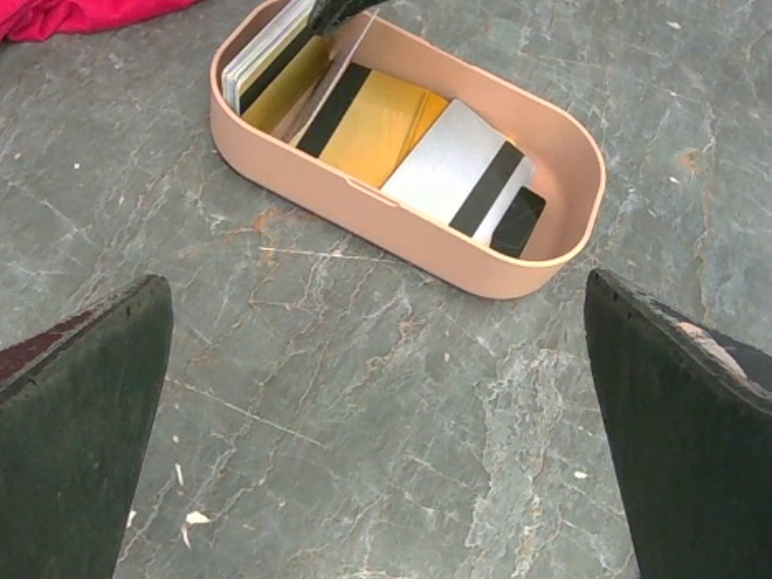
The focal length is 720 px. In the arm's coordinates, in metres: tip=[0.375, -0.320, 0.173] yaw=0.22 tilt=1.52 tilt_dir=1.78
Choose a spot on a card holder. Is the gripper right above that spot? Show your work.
Card holder: at (498, 277)
Where the gripper would land: (297, 489)
Error right in the image ≈ 0.079 m
Error up in the image ≈ 0.085 m
Image right, in the arm's axes = (cos(yaw), sin(yaw)) = (cos(0.22), sin(0.22)) = (0.976, 0.218)
Image up, in the arm's axes = (-sin(yaw), cos(yaw)) = (-0.218, 0.976)
Move = error right × image right + error up × image up = 0.079 × (0.976, 0.218) + 0.085 × (-0.218, 0.976) = (0.059, 0.100) m
Goal = tip + move = (0.375, -0.320) + (0.059, 0.100) = (0.434, -0.220) m
Distance to move = √(0.059² + 0.100²) = 0.116 m
Lined up (within 0.02 m)? 0.116 ≥ 0.02, so no
